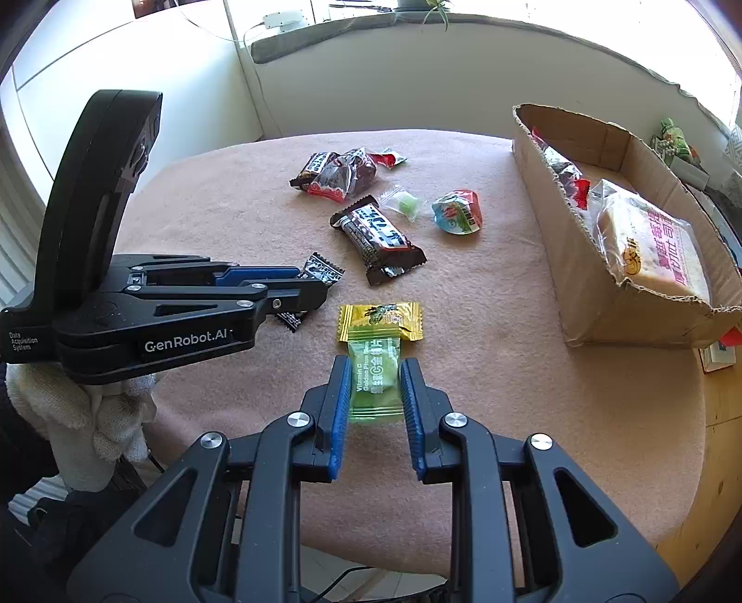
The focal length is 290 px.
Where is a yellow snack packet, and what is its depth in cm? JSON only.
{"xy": [354, 315], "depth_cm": 16.6}
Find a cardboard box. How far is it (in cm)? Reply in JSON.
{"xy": [598, 308], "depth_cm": 10.5}
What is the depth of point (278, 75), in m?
0.602
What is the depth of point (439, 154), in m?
0.281
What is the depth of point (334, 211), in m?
0.244
